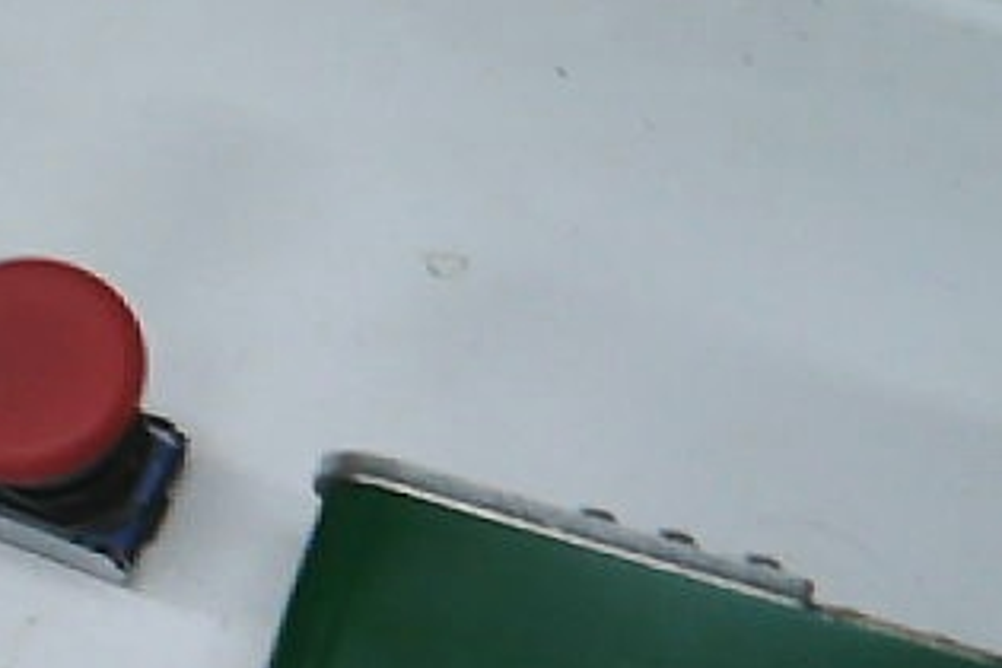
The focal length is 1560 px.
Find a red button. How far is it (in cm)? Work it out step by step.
Position in the image: (23, 376)
Edge pixels: (23, 259), (23, 485)
Span in pixels = 485 − 259 = 226 px
True span ≈ 3.7 cm
Distance = focal length × true span ÷ span in pixels = 1560 × 3.7 ÷ 226 = 25.5 cm
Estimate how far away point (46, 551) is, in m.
0.304
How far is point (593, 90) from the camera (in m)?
0.354
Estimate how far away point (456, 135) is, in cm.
34.8
